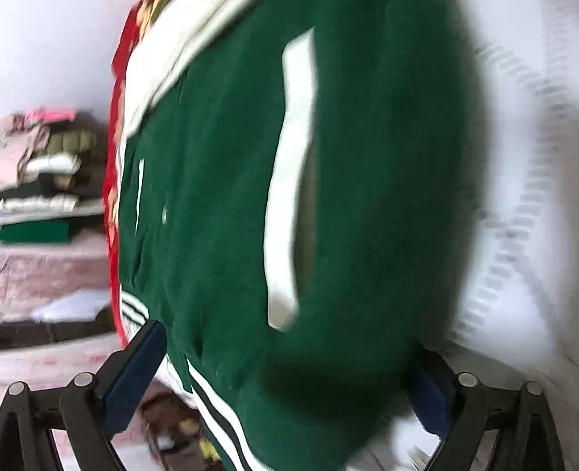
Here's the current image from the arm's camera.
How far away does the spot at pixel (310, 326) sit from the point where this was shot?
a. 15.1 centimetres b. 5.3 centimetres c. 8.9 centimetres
c
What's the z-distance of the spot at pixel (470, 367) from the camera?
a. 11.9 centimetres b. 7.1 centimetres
b
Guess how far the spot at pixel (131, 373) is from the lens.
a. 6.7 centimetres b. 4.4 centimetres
a
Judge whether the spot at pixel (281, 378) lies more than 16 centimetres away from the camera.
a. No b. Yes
a
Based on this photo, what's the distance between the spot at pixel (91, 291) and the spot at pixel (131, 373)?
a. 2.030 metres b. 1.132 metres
a
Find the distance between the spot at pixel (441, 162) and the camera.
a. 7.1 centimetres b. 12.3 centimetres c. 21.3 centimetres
a
